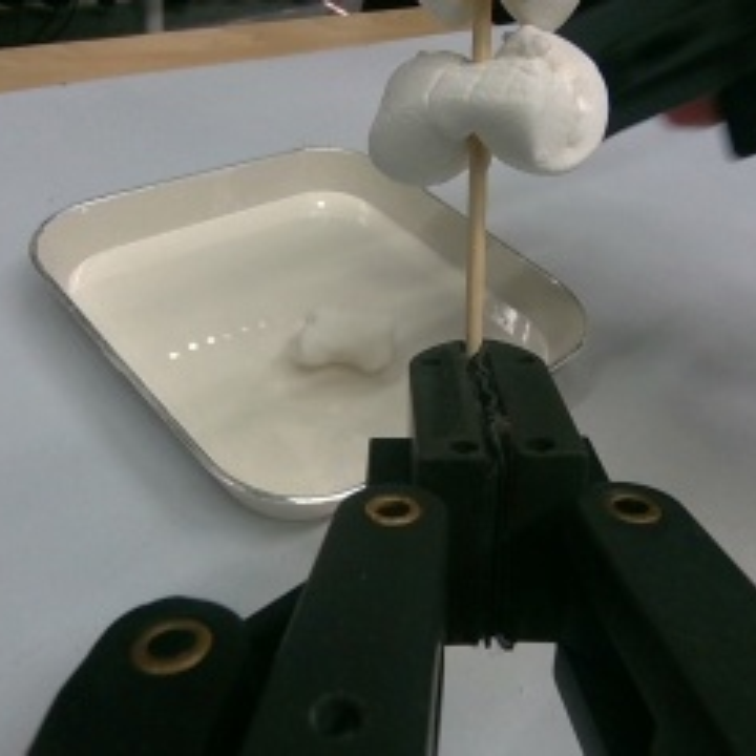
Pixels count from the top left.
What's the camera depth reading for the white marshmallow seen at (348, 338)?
22.8 cm
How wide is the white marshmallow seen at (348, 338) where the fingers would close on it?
1.8 cm
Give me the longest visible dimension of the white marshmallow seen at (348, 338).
3.2 cm
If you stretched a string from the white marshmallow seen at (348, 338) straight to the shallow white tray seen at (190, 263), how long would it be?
7.2 cm
